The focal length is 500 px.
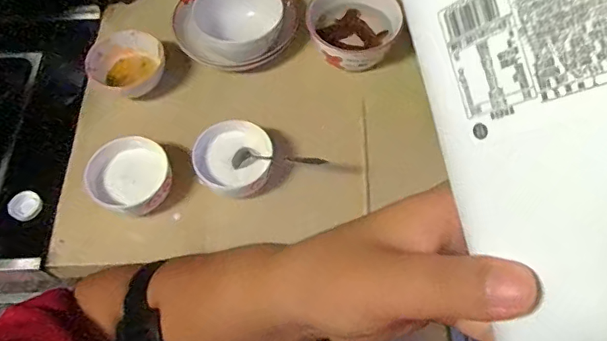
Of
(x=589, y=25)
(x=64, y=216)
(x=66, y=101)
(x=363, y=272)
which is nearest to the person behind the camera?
(x=589, y=25)

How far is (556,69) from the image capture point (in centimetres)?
14.3

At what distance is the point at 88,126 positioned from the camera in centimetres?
73.2

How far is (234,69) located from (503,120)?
2.142 feet

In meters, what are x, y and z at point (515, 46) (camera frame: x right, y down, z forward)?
(0.065, -0.038, 0.151)

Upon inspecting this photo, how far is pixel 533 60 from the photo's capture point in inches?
5.80

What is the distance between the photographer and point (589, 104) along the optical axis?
139 millimetres

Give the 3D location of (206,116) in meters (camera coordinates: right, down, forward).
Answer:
(-0.153, -0.085, 0.789)

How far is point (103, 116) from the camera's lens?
2.411 ft

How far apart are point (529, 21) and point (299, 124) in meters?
0.67

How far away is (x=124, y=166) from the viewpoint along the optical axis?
662 mm

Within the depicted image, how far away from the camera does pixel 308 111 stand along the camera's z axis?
0.81 metres

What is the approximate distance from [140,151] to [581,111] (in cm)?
60.0

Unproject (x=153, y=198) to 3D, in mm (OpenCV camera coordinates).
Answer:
(-195, 36, 652)

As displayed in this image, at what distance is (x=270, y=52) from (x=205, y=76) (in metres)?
0.11

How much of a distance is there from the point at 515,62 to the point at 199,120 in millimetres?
676

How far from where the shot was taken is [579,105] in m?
0.14

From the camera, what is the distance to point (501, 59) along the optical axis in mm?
155

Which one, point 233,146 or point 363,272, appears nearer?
point 363,272

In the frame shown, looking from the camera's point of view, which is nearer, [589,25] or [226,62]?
[589,25]

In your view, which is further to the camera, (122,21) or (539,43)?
(122,21)

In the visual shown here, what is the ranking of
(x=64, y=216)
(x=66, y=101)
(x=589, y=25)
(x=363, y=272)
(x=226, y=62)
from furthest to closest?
(x=66, y=101) > (x=226, y=62) > (x=64, y=216) > (x=363, y=272) > (x=589, y=25)
